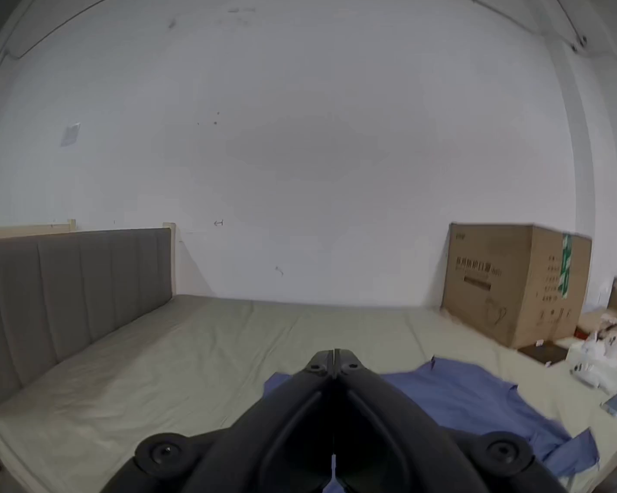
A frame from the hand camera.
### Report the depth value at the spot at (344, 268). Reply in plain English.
Estimated at 1.24 m.

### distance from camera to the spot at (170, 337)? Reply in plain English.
It's roughly 0.72 m from the lens.

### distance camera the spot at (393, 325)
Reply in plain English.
Roughly 0.96 m.

